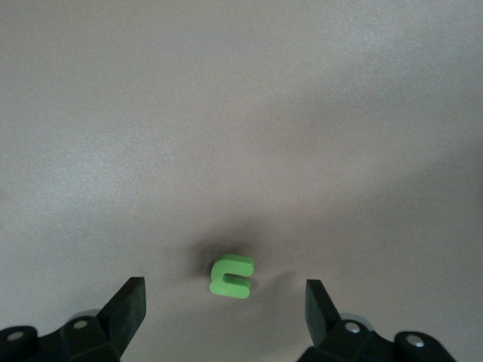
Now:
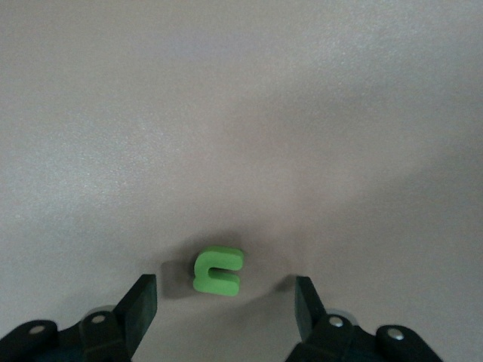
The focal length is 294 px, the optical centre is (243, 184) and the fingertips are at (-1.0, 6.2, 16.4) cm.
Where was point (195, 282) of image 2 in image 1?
[211, 285]
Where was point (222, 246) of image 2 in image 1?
[234, 252]
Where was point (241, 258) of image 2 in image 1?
[252, 265]
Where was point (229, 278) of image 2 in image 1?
[241, 283]
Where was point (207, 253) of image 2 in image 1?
[223, 261]
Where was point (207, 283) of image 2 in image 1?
[221, 287]
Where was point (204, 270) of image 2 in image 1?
[220, 275]
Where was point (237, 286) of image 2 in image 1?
[248, 290]
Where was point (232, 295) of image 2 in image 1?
[243, 297]
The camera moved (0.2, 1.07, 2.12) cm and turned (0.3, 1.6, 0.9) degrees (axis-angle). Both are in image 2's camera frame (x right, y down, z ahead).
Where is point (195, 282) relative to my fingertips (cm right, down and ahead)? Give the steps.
In image 1: (211, 285)
Lens distortion: small
Corrected for the turn = (211, 285) rotated by (-0.3, -1.6, -0.9) degrees = (204, 288)
Disparity in x = 204 - 195 = 9 px, too small to triangulate
Depth: about 14.8 cm
Right of the camera = (x - centre x) * depth / focal length = (195 - 243) * 14.8 / 294 = -2.4 cm
Down from the camera = (y - centre y) * depth / focal length = (282 - 184) * 14.8 / 294 = 4.9 cm
Offset = (right, down, depth) - fingertips = (-2.4, 4.9, 14.8) - (-1.0, 6.2, 16.4) = (-1.4, -1.3, -1.6) cm
Would the fingertips close on that exact spot? maybe
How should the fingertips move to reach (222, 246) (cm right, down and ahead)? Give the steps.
In image 1: (234, 252)
Lens distortion: small
Corrected for the turn = (234, 252) rotated by (-0.3, -1.6, -0.9) degrees = (227, 254)
Disparity in y = 254 - 246 = 8 px, too small to triangulate
Depth: about 15.4 cm
Right of the camera = (x - centre x) * depth / focal length = (222 - 243) * 15.4 / 294 = -1.1 cm
Down from the camera = (y - centre y) * depth / focal length = (246 - 184) * 15.4 / 294 = 3.2 cm
Offset = (right, down, depth) - fingertips = (-1.1, 3.2, 15.4) - (-1.0, 6.2, 16.4) = (-0.1, -3.0, -1.0) cm
Would the fingertips close on that exact spot? no
